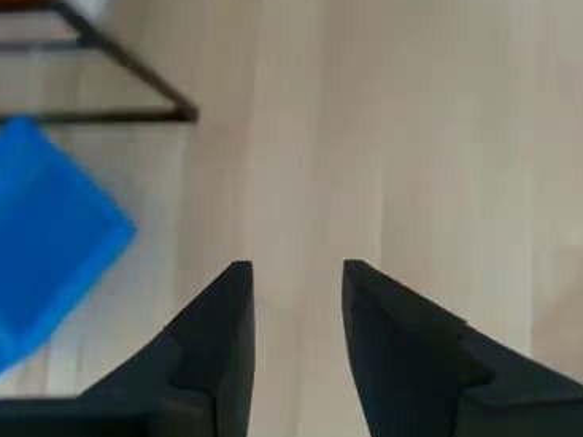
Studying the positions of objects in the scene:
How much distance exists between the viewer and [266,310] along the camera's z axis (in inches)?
13.77

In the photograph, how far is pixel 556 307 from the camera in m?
0.322

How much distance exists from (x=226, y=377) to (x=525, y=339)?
299 mm

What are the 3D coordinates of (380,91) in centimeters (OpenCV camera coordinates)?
(6.0, -8.7, 34.9)

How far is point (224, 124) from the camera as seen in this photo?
366mm

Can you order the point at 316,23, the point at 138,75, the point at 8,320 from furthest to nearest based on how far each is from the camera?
the point at 316,23
the point at 8,320
the point at 138,75

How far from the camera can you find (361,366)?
91mm

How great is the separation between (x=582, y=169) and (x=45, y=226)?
34.8cm

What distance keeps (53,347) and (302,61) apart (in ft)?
0.928

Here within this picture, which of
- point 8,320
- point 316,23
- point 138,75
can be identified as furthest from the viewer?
point 316,23

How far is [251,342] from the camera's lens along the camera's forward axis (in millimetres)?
96

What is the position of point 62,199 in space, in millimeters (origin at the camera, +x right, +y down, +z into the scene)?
(-156, -13, 336)

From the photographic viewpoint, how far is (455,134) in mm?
340

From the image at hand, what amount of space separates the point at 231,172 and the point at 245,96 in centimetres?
5.6

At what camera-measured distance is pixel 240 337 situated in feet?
0.266

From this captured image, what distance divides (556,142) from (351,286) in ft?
0.948

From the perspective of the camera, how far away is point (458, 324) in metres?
0.076

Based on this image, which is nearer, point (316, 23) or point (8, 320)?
point (8, 320)

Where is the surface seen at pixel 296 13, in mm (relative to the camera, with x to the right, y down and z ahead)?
(3, -147, 361)

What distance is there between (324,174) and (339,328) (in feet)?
0.338

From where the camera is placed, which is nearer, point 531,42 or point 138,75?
point 138,75

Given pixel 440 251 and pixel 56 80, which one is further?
pixel 56 80

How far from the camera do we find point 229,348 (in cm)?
7.2
